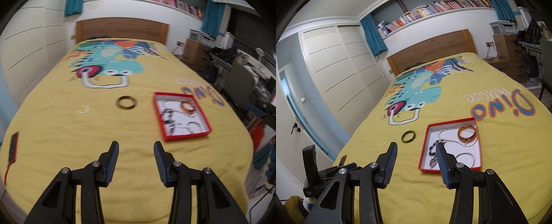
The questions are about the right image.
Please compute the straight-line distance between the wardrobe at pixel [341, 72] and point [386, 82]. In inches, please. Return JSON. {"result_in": 41.8}
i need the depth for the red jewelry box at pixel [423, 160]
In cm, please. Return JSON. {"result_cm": 36.3}
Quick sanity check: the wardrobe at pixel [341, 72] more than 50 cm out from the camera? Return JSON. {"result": true}
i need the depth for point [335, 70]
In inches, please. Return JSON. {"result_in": 39.5}
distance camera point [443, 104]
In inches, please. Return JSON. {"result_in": 23.5}
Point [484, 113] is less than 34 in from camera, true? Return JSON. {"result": true}
